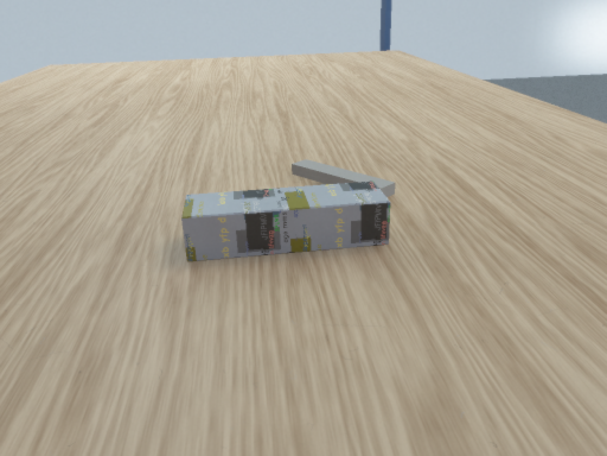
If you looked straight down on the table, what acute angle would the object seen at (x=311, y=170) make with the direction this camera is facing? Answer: 44°
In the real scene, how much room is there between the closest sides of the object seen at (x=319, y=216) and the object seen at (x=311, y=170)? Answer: 4 centimeters
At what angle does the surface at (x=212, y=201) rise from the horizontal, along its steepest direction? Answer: 0°
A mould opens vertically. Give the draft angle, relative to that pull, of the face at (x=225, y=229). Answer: 0°
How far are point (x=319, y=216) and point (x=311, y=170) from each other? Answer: 13 centimeters
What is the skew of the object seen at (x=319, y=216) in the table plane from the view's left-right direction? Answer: 8°
